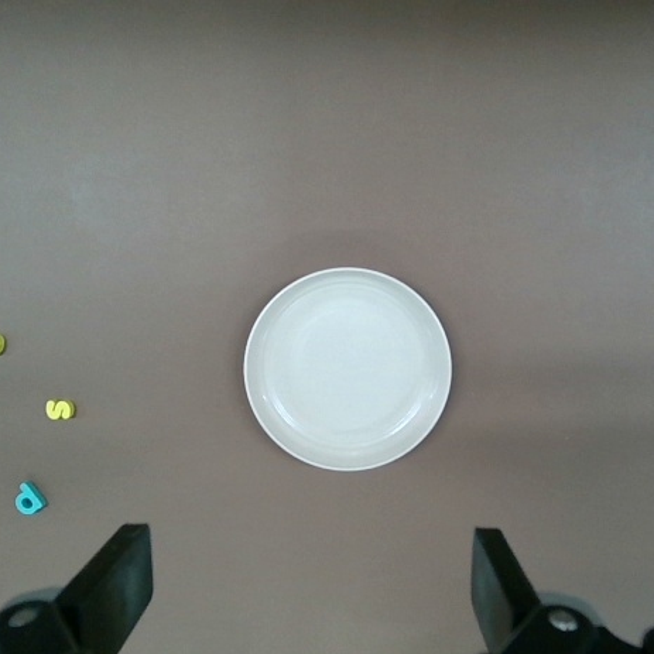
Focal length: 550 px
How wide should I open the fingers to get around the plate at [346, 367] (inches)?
7.9 in
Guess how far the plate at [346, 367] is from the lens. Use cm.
54.0 cm
